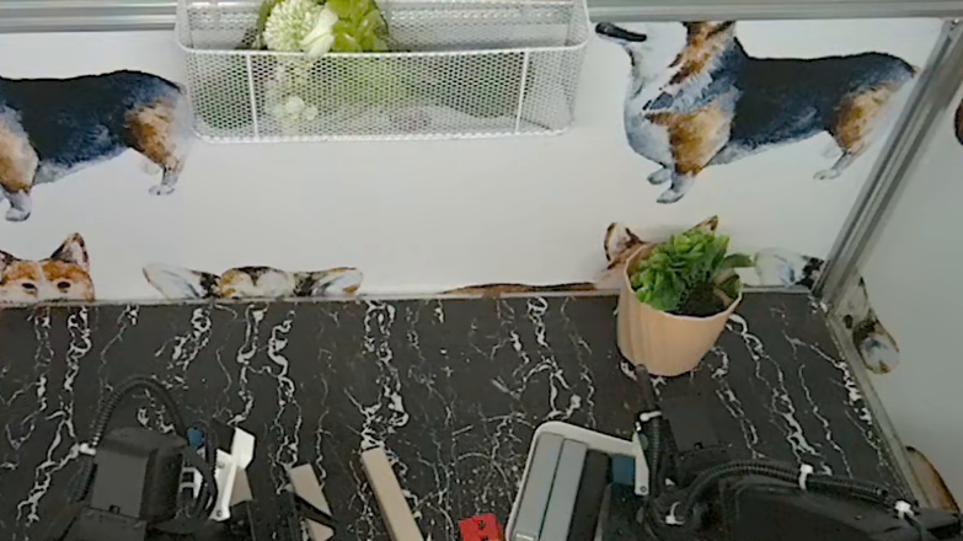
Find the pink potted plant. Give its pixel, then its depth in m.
(680, 290), 1.068 m
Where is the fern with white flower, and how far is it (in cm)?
(317, 11), 84.0 cm
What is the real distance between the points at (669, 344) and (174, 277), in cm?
65.3
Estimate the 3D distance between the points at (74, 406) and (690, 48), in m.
0.830
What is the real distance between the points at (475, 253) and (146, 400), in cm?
47.0
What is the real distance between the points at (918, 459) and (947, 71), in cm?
44.8
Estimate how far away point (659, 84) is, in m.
1.052
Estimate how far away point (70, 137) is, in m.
1.081
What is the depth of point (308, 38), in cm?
83.5
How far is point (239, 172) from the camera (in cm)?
113.8
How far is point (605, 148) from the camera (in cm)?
111.4
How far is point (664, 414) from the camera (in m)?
0.802
